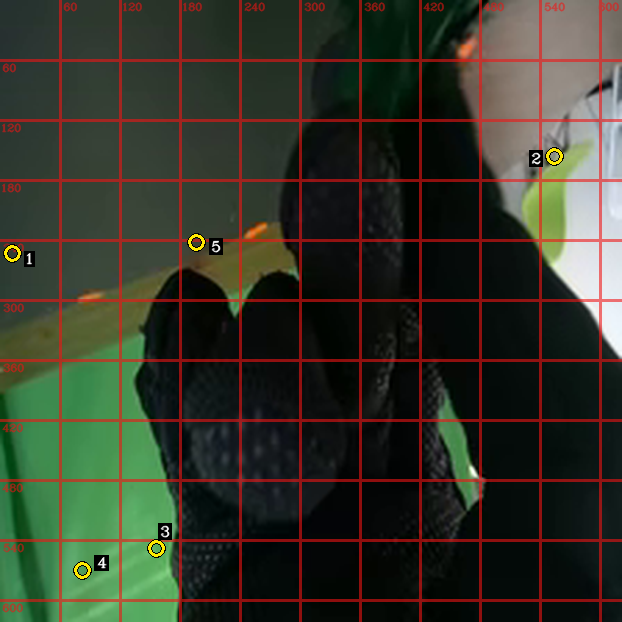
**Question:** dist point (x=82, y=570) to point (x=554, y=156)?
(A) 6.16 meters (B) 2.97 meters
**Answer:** B

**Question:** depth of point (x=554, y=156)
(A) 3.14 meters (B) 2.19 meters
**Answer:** B

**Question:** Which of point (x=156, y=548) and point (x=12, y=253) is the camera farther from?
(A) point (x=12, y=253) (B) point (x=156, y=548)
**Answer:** B

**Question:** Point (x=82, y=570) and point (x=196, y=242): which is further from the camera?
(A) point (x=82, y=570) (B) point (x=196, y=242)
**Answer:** A

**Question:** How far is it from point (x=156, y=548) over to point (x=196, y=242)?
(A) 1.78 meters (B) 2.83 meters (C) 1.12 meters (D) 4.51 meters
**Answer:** C

